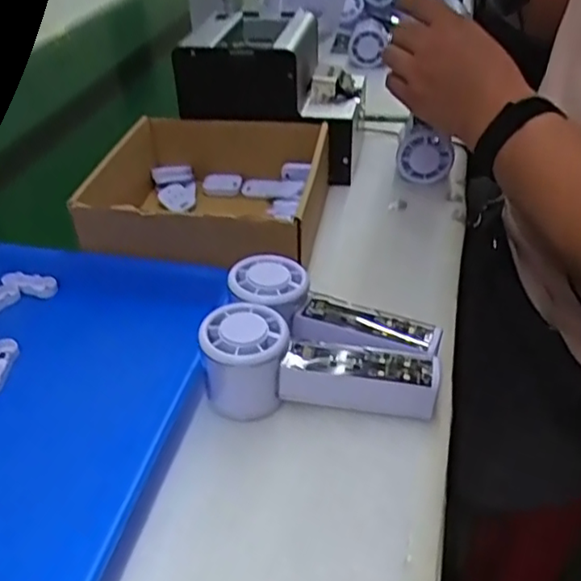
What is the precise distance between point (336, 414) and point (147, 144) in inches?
15.62

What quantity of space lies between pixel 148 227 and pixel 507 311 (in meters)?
0.354

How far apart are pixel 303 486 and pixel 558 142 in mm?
322

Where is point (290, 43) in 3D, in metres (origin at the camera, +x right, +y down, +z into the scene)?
(0.000, -0.244, 0.633)

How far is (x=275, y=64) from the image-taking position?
0.634 meters

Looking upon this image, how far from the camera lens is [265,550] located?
0.352 m

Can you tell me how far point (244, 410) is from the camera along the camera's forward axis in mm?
425

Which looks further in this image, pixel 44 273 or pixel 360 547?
pixel 44 273

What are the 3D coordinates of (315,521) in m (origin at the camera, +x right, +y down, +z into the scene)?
(0.015, 0.134, 0.365)

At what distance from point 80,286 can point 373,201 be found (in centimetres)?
30.9

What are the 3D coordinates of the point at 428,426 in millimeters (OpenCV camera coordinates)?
(90, 88, 410)

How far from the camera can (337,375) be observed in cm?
40.8

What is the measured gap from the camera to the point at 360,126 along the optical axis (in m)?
0.803

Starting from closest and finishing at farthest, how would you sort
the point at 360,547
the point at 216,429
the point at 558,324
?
the point at 360,547
the point at 216,429
the point at 558,324

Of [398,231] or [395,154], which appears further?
[395,154]

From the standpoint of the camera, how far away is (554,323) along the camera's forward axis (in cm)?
60.6

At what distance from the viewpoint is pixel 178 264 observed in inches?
20.94

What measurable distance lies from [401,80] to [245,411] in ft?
1.157

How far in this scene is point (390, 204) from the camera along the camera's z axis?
0.661m

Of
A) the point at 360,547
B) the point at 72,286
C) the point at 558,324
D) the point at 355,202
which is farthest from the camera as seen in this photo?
the point at 355,202

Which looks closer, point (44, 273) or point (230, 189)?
point (44, 273)

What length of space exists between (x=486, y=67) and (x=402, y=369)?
315 millimetres

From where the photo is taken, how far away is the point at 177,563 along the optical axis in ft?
1.132
